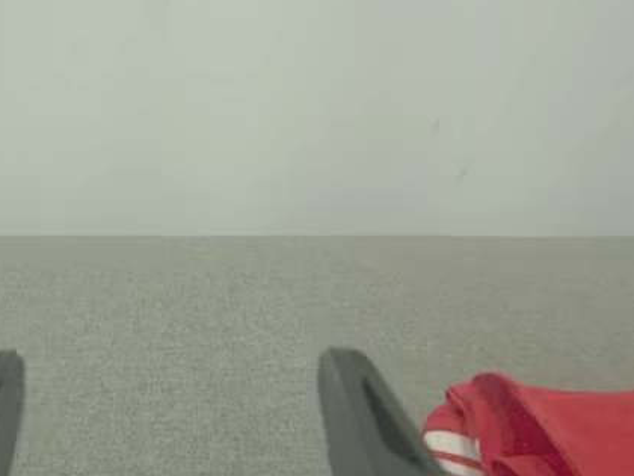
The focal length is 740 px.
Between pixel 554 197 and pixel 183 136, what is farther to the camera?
pixel 554 197

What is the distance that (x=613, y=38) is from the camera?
27.46 inches

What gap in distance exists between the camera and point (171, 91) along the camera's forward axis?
2.076 feet

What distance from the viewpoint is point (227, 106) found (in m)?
0.65

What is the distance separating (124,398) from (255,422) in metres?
0.06

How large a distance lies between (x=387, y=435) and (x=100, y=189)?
591 millimetres

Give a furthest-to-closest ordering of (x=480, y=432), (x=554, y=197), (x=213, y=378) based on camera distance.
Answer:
(x=554, y=197) → (x=213, y=378) → (x=480, y=432)

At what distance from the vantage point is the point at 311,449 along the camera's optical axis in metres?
0.28

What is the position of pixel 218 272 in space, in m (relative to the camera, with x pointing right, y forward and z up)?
(-0.057, 0.429, -0.020)

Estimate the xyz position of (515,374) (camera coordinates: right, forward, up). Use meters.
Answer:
(0.089, 0.350, -0.062)

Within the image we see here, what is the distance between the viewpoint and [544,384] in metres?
0.34

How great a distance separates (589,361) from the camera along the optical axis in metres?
0.37

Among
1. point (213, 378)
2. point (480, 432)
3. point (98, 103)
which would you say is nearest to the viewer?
point (480, 432)

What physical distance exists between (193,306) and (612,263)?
10.59 inches

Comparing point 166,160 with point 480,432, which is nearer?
point 480,432

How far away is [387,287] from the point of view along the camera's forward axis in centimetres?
42.7

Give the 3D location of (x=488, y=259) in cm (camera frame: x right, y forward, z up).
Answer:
(10.3, 48.3, -1.5)

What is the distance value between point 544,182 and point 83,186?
41.6 centimetres

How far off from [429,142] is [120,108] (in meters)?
0.27

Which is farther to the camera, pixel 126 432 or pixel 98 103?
pixel 98 103

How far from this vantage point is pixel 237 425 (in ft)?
0.96

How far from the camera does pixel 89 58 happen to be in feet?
2.00

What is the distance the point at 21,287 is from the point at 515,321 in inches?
10.45
